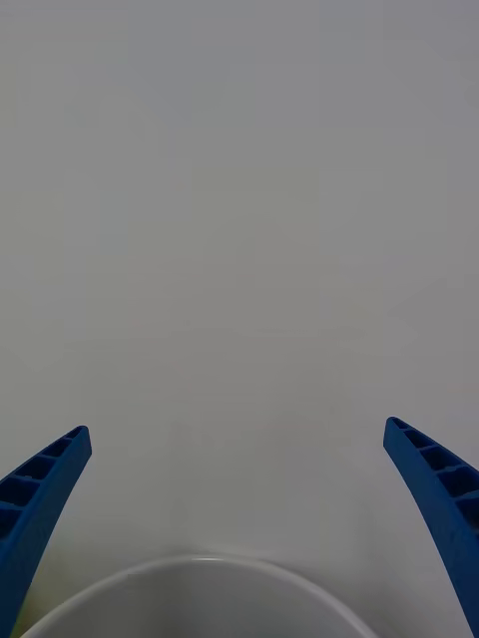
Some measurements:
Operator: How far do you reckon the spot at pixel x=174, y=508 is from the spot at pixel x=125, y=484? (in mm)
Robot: 35 mm or so.
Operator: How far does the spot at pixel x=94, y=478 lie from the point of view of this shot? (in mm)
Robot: I'd estimate 250 mm.
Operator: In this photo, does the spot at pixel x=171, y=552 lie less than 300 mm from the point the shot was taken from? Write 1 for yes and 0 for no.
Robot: 1
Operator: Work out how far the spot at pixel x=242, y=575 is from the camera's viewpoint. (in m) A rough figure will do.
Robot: It's roughly 0.23 m from the lens.
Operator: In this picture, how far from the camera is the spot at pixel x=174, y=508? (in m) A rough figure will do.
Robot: Approximately 0.24 m.
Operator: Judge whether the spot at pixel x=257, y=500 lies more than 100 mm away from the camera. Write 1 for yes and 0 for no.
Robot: 1
